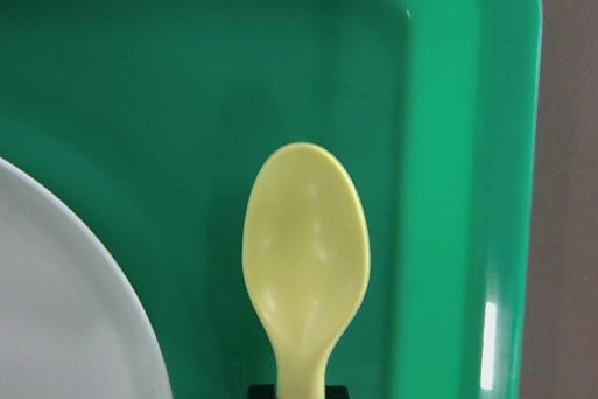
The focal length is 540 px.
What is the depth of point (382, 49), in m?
0.167
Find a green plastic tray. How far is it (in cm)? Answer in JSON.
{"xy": [458, 195], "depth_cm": 16.2}
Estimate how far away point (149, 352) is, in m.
0.158
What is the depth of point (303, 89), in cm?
16.7
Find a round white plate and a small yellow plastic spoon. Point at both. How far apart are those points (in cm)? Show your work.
Round white plate: at (5, 288), depth ≈ 16.0 cm
Small yellow plastic spoon: at (304, 253), depth ≈ 14.8 cm
Difference across the image ≈ 8.8 cm
Depth difference = 16.0 − 14.8 = 1.2 cm
Straight-line distance = √(difference across the image² + depth difference²) = √(8.8² + 1.2²) = 8.9 cm
